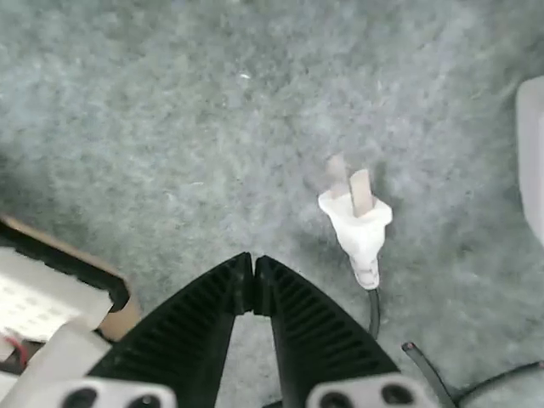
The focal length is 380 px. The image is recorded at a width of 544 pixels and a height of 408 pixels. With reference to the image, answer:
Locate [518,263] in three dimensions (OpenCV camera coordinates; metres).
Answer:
(0.085, 0.021, 0.137)

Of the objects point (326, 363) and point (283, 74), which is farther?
point (283, 74)

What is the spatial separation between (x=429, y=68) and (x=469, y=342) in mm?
116

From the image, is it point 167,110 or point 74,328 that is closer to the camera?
point 167,110

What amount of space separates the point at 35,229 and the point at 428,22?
0.169 meters

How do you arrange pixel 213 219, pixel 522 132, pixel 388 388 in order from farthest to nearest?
pixel 213 219, pixel 522 132, pixel 388 388

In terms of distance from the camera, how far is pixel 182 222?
0.151 metres

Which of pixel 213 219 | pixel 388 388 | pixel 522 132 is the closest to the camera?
pixel 388 388

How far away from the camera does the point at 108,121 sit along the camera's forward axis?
0.133 metres

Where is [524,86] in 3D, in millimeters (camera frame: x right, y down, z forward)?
(68, -33, 106)

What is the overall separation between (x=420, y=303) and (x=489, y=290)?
2.5 centimetres

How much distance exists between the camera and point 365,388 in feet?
0.245

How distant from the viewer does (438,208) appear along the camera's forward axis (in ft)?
0.427

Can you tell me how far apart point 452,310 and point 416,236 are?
40mm

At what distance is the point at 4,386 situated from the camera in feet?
0.530

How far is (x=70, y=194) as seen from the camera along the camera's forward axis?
6.00 inches

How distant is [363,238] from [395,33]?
0.065 meters

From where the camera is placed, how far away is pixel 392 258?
14.4cm

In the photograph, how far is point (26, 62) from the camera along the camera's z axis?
0.126 metres

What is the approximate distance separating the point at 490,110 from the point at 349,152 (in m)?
0.041

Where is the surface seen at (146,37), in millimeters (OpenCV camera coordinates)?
(-40, -50, 115)

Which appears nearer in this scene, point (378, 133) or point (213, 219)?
point (378, 133)

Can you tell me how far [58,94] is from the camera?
0.130 meters
